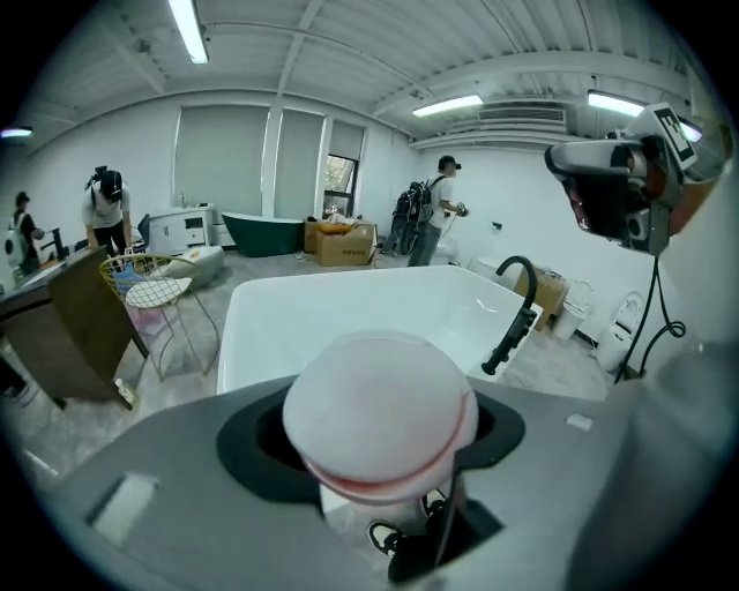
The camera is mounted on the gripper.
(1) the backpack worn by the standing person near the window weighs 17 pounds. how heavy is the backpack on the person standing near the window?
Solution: it weighs 17 pounds.
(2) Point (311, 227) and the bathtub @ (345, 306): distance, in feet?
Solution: From point (311, 227) to the bathtub @ (345, 306) it is 6.7 ft.
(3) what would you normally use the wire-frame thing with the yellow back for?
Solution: sitting on
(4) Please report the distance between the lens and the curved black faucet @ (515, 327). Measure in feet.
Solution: Measured from the camera, the curved black faucet @ (515, 327) is 0.9 ft away.
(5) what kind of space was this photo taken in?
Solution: an indoor room with bathroom fixtures
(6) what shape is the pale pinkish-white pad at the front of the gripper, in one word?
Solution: round
